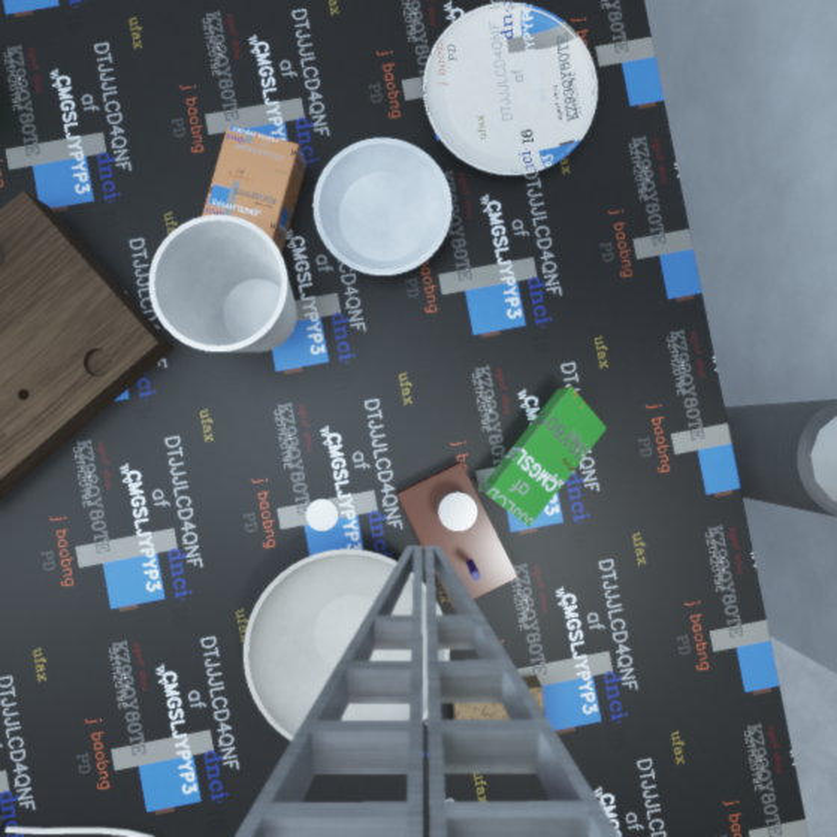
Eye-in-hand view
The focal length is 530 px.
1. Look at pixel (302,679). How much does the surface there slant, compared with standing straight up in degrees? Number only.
59
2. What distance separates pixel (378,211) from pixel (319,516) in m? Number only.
0.23
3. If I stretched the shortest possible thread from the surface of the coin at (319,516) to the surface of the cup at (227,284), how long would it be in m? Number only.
0.12
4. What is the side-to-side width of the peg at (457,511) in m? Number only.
0.03
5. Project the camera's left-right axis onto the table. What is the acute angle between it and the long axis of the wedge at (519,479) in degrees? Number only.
52
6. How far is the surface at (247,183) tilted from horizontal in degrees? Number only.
0
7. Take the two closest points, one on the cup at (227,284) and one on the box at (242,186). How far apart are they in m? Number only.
0.01
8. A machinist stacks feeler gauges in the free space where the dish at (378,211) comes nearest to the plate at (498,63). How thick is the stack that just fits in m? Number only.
0.02
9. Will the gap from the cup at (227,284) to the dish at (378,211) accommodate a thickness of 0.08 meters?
No
